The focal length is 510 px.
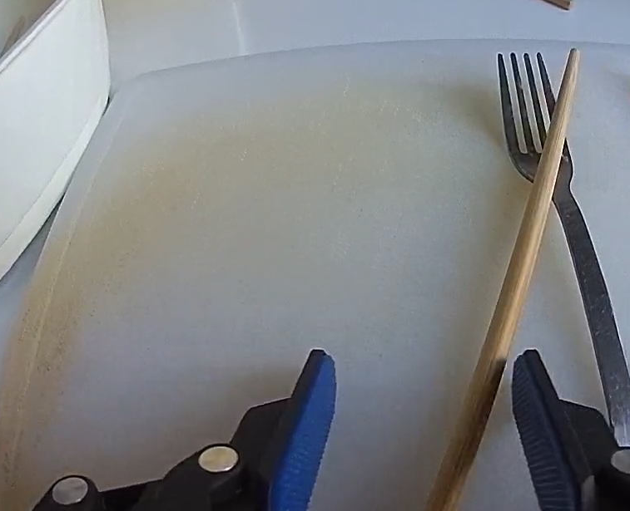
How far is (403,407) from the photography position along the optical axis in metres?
0.125

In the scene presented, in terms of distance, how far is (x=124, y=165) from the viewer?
0.658 ft

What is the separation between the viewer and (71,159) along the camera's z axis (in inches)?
7.95

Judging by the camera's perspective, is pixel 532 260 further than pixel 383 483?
Yes

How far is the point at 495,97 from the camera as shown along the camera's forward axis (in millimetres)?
188

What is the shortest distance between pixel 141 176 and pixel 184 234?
4.1 centimetres

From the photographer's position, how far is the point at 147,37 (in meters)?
0.285

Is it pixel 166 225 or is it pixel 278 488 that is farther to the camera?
pixel 166 225

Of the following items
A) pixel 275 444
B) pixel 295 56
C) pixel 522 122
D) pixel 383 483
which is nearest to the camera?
pixel 275 444

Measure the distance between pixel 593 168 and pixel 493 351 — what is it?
0.084 m

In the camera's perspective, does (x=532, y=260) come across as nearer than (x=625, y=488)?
No

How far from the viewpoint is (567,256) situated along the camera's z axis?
0.462 feet

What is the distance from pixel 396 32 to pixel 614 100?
0.118 metres

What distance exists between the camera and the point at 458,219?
0.156 meters

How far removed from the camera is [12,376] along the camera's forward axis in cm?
15.3

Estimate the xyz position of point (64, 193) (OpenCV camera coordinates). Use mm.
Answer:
(-111, -25, 203)

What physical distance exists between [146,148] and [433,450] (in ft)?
0.528

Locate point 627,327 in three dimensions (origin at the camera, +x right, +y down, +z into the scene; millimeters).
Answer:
(87, 22, 124)

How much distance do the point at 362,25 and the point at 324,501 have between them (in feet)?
0.755

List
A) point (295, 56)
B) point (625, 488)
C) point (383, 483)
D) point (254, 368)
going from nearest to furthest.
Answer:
point (625, 488) → point (383, 483) → point (254, 368) → point (295, 56)

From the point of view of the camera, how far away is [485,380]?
12.2cm

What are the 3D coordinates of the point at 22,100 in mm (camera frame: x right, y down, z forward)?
(-109, -53, 157)
